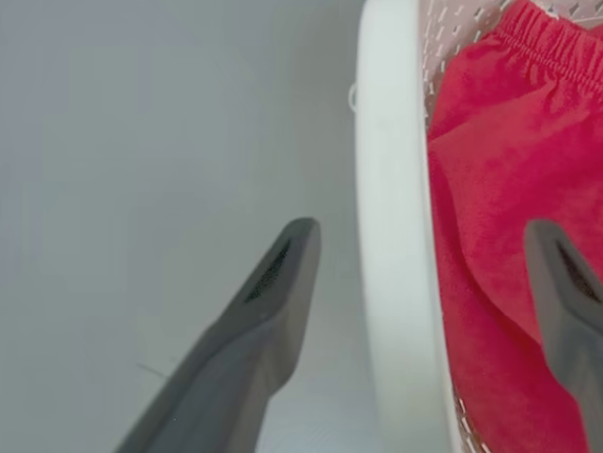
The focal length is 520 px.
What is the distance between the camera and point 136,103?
0.855 feet

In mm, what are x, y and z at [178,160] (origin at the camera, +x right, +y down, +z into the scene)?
(-57, -31, 256)

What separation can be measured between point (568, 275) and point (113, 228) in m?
0.223

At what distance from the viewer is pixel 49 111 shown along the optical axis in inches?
10.39

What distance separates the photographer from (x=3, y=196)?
0.262 meters

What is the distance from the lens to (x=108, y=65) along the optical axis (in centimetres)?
26.2

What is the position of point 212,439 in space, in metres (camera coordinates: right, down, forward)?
(-0.011, 0.027, 0.070)

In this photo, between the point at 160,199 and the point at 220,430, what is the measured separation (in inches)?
7.77

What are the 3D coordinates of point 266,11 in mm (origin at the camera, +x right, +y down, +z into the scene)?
(-16, -100, 242)

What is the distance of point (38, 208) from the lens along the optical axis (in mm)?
262

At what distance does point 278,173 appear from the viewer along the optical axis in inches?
9.57

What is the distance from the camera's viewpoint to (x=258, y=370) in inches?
3.16

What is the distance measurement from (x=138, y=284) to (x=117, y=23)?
125 mm

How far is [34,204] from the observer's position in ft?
0.861

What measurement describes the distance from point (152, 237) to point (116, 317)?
3.9cm

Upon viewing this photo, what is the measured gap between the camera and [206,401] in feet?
0.243
